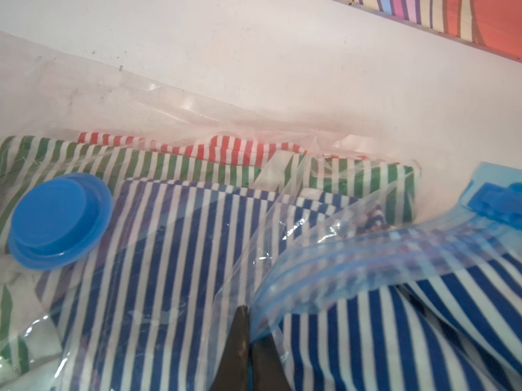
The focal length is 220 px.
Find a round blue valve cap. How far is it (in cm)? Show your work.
Pixel: (63, 214)
Opposite edges: (44, 182), (75, 260)
Apparent size = √((75 − 44)² + (260 − 182)²) = 84 px
Real size ≈ 4.4 cm
Depth = focal length × real size ÷ apparent size = 220 × 4.4 ÷ 84 = 11.5 cm
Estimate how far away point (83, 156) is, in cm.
16.4
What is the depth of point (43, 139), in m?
0.164
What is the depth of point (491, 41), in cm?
29.6
